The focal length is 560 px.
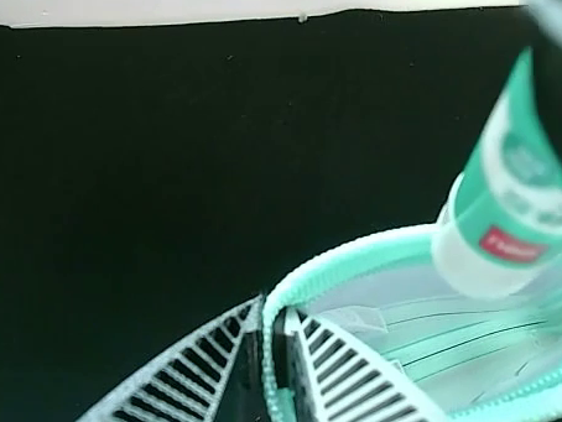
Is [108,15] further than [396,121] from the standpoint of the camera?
Yes

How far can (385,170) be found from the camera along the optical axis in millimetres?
373

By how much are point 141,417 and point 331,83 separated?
0.352 metres

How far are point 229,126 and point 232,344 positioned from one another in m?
0.313

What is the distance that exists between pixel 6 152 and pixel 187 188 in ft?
0.520

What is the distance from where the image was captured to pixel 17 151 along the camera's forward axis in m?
0.454

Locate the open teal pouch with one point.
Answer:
(482,352)

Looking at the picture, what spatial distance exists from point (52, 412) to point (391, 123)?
0.288 m

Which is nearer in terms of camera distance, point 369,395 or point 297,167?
point 369,395

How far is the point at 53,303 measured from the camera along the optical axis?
1.267 feet

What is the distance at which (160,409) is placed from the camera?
9.6 centimetres

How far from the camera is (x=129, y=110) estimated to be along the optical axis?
1.468 ft

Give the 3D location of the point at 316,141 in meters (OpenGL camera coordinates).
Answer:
(0.025, 0.049, -0.396)

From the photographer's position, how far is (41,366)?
1.203 feet

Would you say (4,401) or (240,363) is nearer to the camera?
(240,363)

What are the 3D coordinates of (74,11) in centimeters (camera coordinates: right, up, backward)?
(-19.0, 18.4, -54.3)

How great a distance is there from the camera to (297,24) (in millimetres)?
450

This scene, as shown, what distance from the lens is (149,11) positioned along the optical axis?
1.709 feet
